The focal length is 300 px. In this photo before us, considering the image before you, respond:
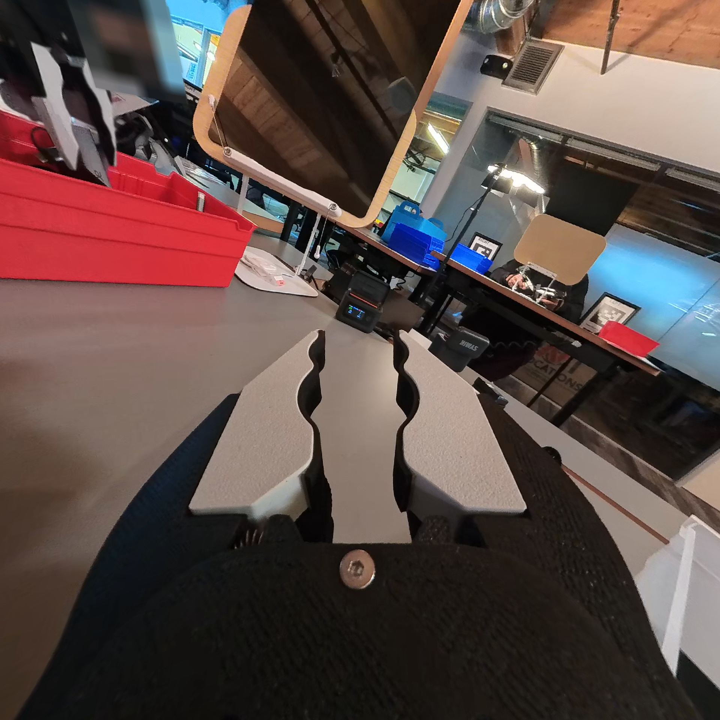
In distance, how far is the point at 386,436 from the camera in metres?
0.325

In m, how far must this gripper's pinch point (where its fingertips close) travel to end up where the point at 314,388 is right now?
0.052

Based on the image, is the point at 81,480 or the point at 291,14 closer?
the point at 81,480

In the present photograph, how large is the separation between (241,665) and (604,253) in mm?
4108

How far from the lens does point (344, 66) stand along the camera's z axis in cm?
50.3

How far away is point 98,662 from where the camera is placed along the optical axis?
0.041 metres

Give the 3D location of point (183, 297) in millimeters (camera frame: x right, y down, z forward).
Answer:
(-221, -79, 379)

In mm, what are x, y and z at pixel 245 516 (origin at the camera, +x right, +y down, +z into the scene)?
(-24, 32, 62)

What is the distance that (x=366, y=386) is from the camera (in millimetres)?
398

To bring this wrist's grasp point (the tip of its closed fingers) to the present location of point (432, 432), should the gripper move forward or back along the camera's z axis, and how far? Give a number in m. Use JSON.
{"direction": "back", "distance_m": 0.072}

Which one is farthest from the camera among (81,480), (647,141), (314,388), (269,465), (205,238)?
(647,141)

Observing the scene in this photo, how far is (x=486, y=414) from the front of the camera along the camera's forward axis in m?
0.087

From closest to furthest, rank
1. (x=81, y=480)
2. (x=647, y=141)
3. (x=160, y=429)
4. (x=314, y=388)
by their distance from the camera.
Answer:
1. (x=314, y=388)
2. (x=81, y=480)
3. (x=160, y=429)
4. (x=647, y=141)

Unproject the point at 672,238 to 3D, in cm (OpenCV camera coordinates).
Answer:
(294.4, -114.7, 284.8)

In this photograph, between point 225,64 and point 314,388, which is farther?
point 225,64

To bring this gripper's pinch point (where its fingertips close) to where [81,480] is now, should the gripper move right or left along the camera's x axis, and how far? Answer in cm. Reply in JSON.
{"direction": "left", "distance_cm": 15.4}

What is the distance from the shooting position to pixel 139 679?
4.0cm

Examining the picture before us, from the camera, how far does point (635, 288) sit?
2.994m

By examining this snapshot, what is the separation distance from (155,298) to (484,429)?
1.281ft

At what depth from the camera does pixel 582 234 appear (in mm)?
1364

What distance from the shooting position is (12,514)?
142 mm

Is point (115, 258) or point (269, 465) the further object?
point (115, 258)

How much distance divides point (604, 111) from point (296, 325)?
4143 millimetres

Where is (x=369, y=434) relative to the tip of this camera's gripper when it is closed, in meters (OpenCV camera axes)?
(0.011, 0.091, 0.163)

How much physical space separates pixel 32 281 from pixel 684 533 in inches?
22.72

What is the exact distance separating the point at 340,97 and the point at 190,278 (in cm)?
40.1

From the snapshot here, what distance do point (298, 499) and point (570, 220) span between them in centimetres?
177.5
